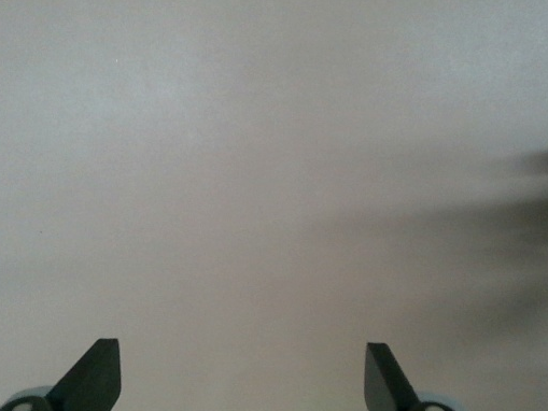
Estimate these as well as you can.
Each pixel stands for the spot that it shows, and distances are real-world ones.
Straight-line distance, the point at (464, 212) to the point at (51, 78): 596 mm.
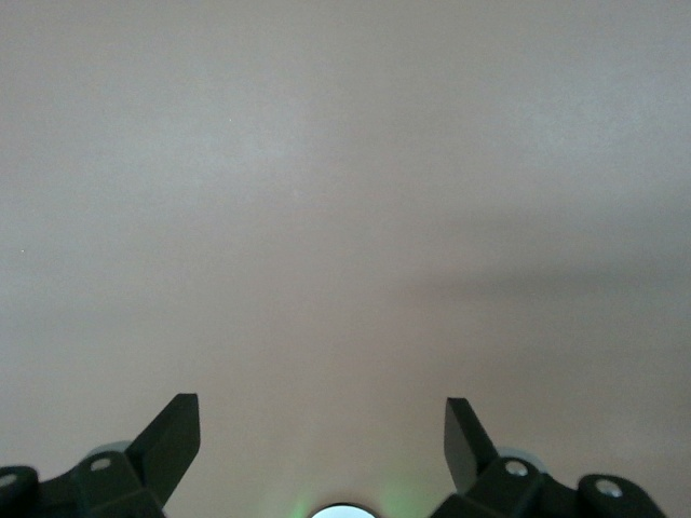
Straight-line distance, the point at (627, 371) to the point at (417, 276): 354 mm.
